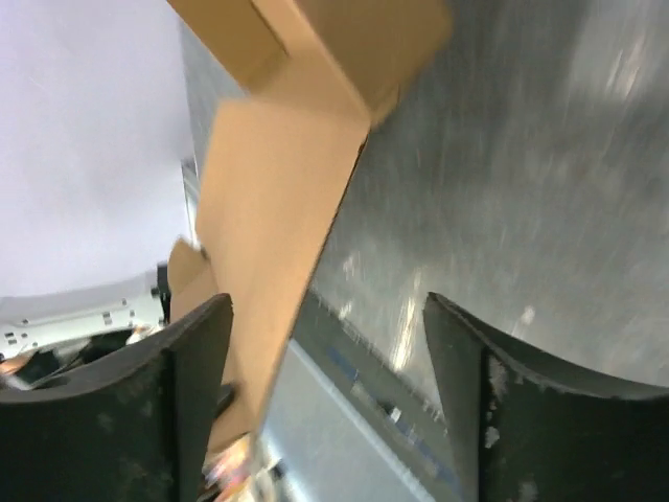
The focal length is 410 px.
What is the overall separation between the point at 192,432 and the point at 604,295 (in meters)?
0.23

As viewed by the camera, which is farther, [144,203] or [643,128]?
[144,203]

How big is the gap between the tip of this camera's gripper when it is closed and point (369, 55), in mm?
112

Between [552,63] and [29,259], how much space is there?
0.85 meters

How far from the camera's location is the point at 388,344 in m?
0.41

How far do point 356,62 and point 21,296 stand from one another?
85.4 centimetres

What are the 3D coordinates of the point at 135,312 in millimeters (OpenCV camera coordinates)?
(-252, 77, 519)

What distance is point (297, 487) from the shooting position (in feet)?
2.63

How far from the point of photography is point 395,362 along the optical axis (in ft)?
1.35

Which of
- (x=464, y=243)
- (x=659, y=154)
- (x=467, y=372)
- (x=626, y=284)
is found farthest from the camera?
(x=464, y=243)

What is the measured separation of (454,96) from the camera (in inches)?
10.72

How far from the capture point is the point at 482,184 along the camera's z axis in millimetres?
274

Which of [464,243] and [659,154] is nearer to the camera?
[659,154]

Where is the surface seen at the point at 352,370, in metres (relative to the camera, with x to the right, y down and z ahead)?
(0.024, 0.141, 0.485)

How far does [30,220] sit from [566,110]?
32.09 inches

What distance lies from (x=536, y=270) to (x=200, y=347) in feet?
0.72

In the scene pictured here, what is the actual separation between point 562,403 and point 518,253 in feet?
0.72

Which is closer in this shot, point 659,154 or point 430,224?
point 659,154

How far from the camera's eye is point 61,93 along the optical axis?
642 millimetres

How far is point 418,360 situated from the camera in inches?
15.04

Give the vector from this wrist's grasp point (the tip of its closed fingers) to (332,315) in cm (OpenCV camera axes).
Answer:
(0.3, 5.8, 33.9)

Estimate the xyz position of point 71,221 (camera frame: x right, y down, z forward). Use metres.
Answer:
(-0.481, -0.056, 0.746)

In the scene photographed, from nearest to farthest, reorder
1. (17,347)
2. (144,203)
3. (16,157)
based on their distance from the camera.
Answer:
1. (17,347)
2. (16,157)
3. (144,203)

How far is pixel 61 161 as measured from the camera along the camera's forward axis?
689 mm

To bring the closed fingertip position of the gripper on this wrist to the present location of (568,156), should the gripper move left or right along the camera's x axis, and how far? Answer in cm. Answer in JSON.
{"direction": "right", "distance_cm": 13.3}

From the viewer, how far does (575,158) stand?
0.729 ft

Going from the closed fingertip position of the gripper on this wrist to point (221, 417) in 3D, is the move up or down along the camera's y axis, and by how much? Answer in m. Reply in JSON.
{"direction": "down", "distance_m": 0.087}
